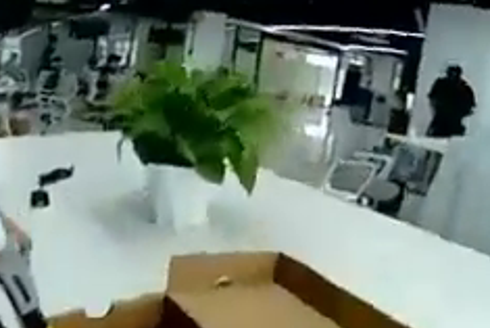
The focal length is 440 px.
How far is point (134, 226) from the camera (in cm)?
86.2
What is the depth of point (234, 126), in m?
0.81
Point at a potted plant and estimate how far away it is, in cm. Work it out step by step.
Position in the image: (194, 124)
Edges: (142, 161), (270, 99)
Span in pixels = sqrt((270 - 142)**2 + (161 - 99)**2) = 142 px
Physical span ~ 27.3 cm
Distance = focal length * physical span / span in pixels = 440 * 27.3 / 142 = 84.6 cm
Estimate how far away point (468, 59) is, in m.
4.62
